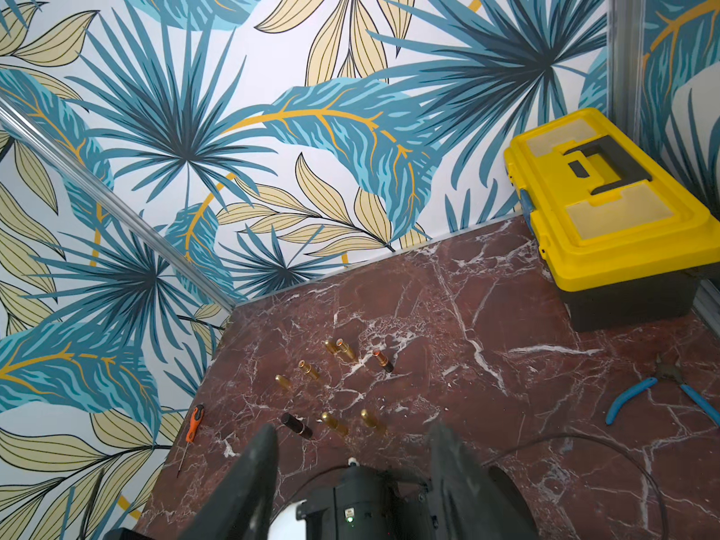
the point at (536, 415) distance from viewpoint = 46.8 cm
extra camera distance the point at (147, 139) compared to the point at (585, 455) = 32.6 cm
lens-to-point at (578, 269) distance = 40.8 cm
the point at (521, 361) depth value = 52.6 cm
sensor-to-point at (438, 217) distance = 80.9 cm
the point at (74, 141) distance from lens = 76.6 cm
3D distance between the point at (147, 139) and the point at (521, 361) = 94.9 cm
